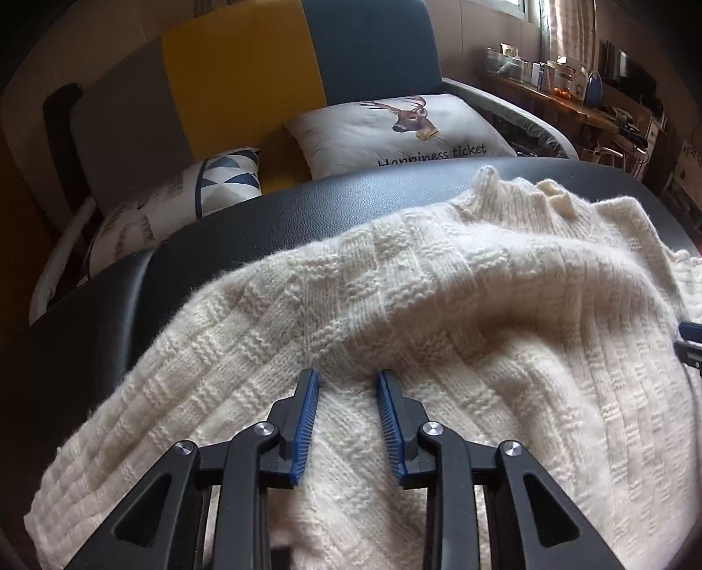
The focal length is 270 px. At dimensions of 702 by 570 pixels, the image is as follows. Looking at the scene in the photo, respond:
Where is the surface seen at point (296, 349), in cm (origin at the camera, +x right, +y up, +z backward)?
(-2.4, -2.2, -12.5)

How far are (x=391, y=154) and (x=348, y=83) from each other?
32.5 centimetres

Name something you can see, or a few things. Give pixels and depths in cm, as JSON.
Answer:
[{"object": "deer-print cushion", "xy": [395, 127], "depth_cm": 50.6}, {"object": "triangle-patterned cushion", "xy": [224, 180], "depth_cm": 49.0}]

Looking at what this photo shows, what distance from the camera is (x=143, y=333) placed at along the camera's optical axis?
0.184m

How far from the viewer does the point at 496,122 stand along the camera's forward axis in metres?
0.505

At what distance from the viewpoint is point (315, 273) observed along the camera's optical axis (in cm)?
13.4

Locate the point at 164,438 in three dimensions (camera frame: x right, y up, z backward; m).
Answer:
(-0.096, -0.072, -0.106)

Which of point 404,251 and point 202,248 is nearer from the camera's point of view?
point 404,251

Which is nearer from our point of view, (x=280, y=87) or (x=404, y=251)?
(x=404, y=251)

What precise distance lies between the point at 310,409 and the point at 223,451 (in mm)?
38

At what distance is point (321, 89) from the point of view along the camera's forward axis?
1.866 ft

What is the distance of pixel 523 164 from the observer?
0.854ft

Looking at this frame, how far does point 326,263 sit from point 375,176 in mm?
165

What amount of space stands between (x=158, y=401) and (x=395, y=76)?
2.915ft

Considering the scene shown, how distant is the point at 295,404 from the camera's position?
9.2cm

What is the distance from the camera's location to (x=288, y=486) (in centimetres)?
6.4

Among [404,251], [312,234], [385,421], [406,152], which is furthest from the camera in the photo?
[406,152]

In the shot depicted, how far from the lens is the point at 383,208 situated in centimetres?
22.0
